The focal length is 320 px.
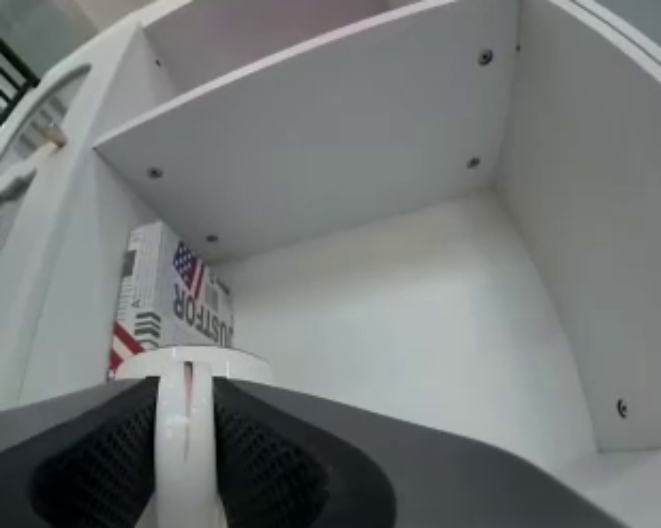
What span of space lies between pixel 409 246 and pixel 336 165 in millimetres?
137

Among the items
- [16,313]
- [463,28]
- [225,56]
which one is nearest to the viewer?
[16,313]

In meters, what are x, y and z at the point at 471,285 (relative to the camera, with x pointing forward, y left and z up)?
(0.368, -0.152, -0.024)

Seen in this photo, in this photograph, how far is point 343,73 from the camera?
236 millimetres

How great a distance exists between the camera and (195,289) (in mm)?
304

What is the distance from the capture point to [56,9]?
184.0 cm

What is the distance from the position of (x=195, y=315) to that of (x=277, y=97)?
21.2cm

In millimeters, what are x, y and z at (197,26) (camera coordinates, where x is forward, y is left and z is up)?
(402, 184, 382)

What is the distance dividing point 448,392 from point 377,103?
0.272m

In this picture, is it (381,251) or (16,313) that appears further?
(381,251)

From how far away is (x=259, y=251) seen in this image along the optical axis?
421 millimetres

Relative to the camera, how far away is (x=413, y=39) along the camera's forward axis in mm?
225

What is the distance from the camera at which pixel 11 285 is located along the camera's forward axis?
14.4 centimetres

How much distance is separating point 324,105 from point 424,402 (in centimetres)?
28.7

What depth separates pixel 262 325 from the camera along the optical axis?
0.381 meters

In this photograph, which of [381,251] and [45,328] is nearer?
[45,328]

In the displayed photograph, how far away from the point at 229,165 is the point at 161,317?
15.5 centimetres

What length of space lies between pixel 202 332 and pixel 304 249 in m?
0.174

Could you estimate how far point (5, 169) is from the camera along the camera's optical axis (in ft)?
0.828

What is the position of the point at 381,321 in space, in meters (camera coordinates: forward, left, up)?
(0.366, -0.055, -0.061)

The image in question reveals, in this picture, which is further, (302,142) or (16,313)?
(302,142)

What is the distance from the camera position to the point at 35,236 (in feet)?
0.533

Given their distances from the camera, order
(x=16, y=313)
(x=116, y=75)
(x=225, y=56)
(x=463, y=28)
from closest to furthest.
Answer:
(x=16, y=313), (x=463, y=28), (x=116, y=75), (x=225, y=56)
